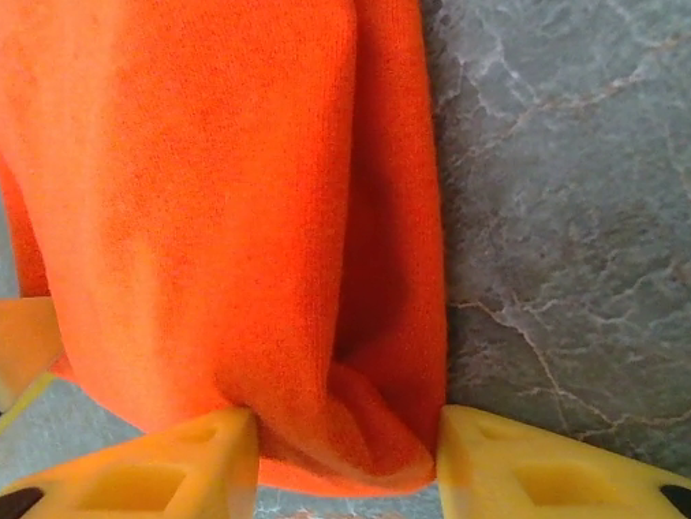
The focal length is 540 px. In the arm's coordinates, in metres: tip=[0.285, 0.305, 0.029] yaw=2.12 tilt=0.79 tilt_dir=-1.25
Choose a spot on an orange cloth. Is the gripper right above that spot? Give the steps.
Orange cloth: at (198, 83)
Spot straight below the gripper: (347, 431)
Error right in the image ≈ -0.027 m
Error up in the image ≈ 0.058 m
Image right, in the arm's axes = (cos(yaw), sin(yaw)) = (cos(2.12), sin(2.12)) = (-0.522, 0.853)
Image up, in the arm's axes = (-sin(yaw), cos(yaw)) = (-0.853, -0.522)
Move = error right * image right + error up * image up = -0.027 * (-0.522, 0.853) + 0.058 * (-0.853, -0.522) = (-0.035, -0.053) m
Goal = tip + move = (0.285, 0.305) + (-0.035, -0.053) = (0.250, 0.252) m
Length of the move = sqrt((-0.035)^2 + (-0.053)^2) = 0.064 m
Lined up (within 0.02 m)? 0.064 >= 0.02, so no
